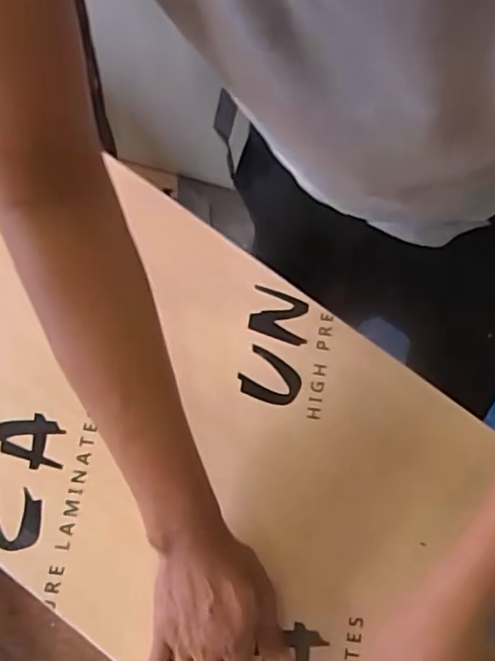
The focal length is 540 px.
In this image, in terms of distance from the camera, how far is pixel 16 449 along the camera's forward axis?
0.494 m

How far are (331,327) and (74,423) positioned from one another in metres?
0.253

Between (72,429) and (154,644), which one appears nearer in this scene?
(154,644)

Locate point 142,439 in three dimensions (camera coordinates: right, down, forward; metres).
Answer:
(-0.074, 0.084, 0.390)

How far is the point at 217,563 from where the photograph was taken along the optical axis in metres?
0.384

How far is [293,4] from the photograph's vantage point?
273mm

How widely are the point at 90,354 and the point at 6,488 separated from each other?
0.626 ft

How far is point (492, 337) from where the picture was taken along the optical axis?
0.675 meters

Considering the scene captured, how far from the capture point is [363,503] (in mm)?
460

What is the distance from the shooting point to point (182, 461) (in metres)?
0.399

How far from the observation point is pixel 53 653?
43.7cm

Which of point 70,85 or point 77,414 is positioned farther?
point 77,414

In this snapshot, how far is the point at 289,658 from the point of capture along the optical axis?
1.246 feet

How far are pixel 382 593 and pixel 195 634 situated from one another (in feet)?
0.533

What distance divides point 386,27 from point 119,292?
0.218 metres

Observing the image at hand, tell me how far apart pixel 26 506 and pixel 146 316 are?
210 millimetres

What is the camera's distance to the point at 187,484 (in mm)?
395

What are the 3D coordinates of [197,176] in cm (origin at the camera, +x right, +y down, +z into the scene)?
(-9.2, -27.0, 125.4)

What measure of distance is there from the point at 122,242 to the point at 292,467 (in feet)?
0.735

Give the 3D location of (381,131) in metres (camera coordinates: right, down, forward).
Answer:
(0.072, -0.093, 0.323)
